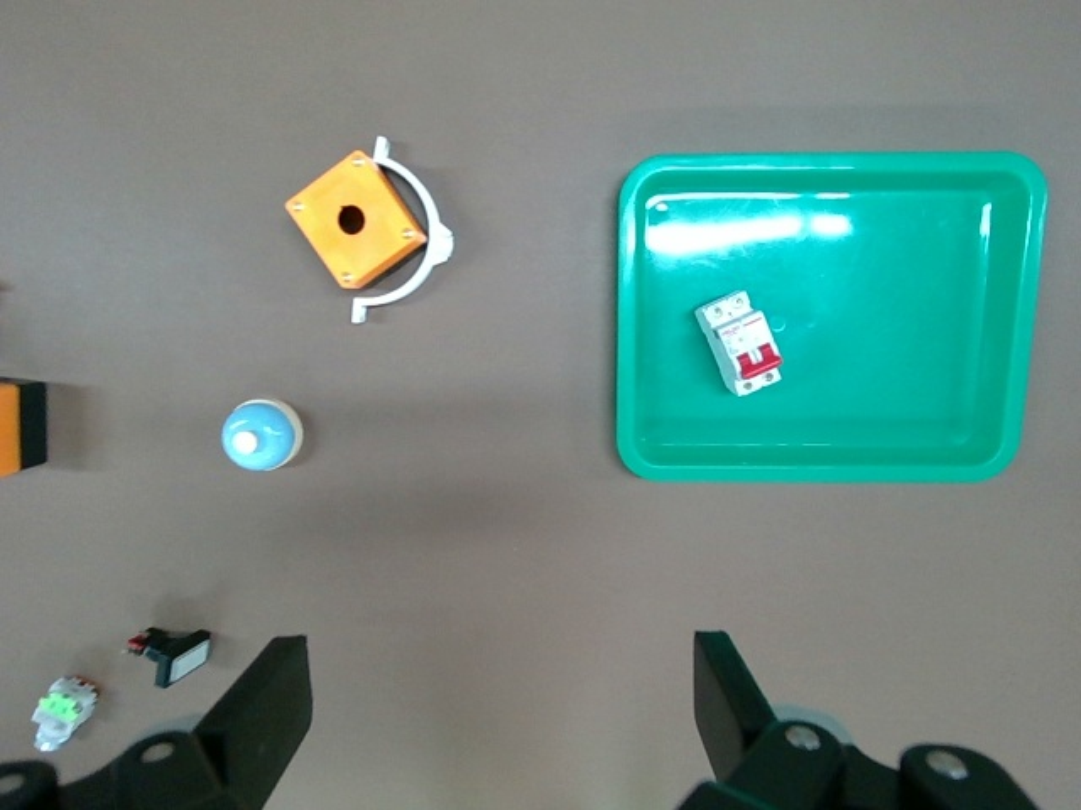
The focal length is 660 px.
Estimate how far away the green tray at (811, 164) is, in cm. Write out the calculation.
Physical size ≈ 33.7 cm
Opposite edges: (615, 317), (1034, 317)
Size in pixels = 1034 - 615 = 419 px
Distance = focal length · physical size / size in pixels = 660 · 33.7 / 419 = 53.1 cm
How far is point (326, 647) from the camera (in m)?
0.615
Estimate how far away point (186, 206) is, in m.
0.552
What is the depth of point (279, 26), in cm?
52.6
